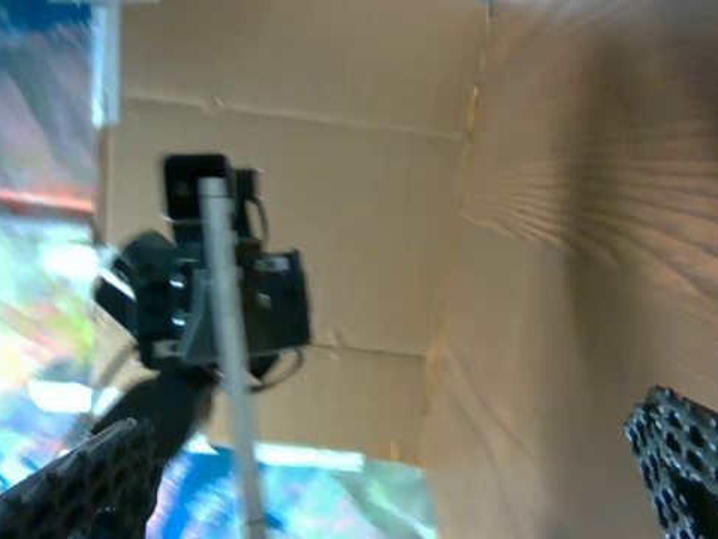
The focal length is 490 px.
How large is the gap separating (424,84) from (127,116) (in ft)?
1.540

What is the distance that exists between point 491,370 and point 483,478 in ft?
0.386

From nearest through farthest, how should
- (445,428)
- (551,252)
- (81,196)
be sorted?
(551,252) → (445,428) → (81,196)

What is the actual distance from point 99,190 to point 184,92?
8.31 inches

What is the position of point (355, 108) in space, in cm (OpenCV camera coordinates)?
(-0.5, -25.8, 77.8)

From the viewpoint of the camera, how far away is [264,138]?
783 mm

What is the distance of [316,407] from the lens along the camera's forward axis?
896 mm

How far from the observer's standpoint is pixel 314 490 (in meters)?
0.939

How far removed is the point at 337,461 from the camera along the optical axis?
92.6 cm

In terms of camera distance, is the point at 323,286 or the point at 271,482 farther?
the point at 271,482

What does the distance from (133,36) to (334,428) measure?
2.409 feet

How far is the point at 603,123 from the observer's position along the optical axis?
1.178 feet

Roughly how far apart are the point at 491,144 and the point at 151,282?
1.703 feet

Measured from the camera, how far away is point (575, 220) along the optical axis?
385 millimetres

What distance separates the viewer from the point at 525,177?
0.512 m

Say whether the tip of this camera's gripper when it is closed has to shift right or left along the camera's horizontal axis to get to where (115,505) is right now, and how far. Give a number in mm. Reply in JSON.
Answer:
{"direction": "left", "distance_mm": 46}

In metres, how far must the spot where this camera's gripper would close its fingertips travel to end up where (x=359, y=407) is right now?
0.831

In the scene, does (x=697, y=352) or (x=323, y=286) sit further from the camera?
(x=323, y=286)

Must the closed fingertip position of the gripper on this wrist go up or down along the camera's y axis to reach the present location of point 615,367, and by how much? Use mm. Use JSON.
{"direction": "down", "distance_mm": 29}

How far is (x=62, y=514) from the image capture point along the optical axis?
0.244ft

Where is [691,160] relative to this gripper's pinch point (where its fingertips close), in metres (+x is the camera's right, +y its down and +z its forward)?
(0.179, -0.093, 0.162)

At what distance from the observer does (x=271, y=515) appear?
95.1 centimetres

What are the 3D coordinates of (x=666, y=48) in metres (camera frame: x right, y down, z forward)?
(0.190, -0.136, 0.291)

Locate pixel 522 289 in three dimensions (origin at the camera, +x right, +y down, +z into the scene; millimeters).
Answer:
(165, 20, 485)

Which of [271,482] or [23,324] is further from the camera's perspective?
[271,482]

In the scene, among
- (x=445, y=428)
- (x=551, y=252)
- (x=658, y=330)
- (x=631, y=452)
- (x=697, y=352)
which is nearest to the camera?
(x=631, y=452)

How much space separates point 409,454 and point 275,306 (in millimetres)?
721
